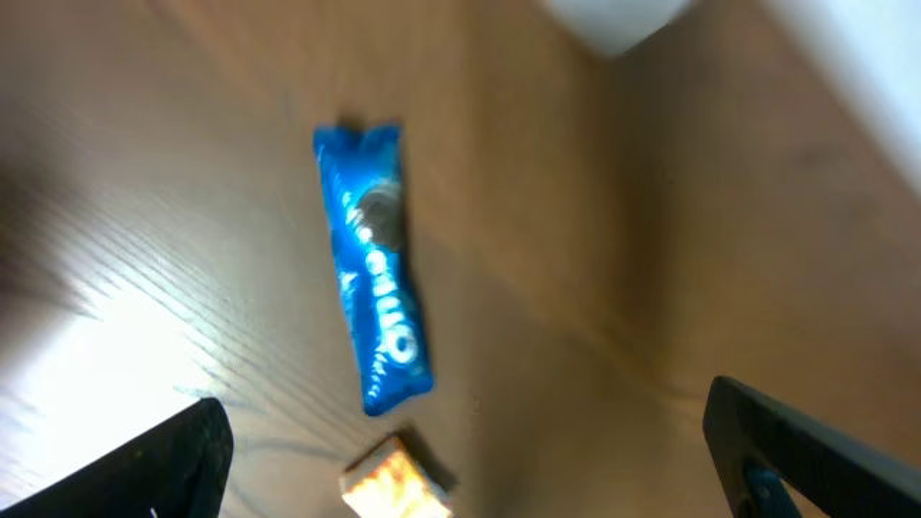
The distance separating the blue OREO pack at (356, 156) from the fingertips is 249 mm.
